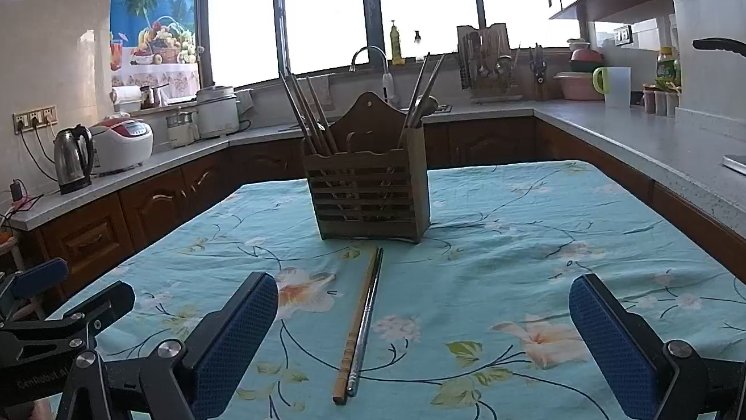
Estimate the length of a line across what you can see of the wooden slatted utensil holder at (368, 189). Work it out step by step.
Real size ≈ 18.8 cm
Edge pixels: (359, 97), (369, 237)
Size in the image = √((369 − 359)² + (237 − 97)²) = 140 px
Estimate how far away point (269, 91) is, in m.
2.03
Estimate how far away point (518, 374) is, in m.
0.20
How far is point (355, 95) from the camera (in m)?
1.96
